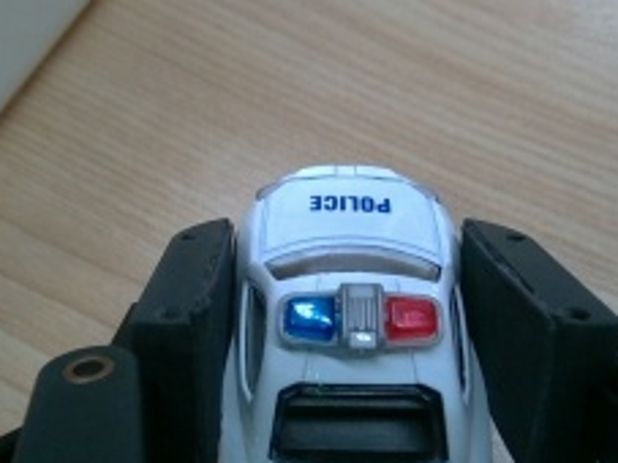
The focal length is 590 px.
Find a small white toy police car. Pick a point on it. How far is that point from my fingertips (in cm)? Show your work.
Where the fingertips would meet: pixel (342, 268), depth: about 11.2 cm
Small white toy police car: pixel (355, 426), depth: about 7.9 cm
Forward = object depth - fingertip depth = 7.9 - 11.2 = -3.3 cm
Right of the fingertips: about -0.1 cm
Down from the fingertips: about 1.9 cm
Distance = sqrt(forward^2 + right^2 + down^2) = sqrt((-3.3)^2 + (-0.1)^2 + 1.9^2) = 3.8 cm
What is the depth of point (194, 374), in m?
0.071
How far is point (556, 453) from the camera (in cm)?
7.4
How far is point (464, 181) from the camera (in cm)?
13.4
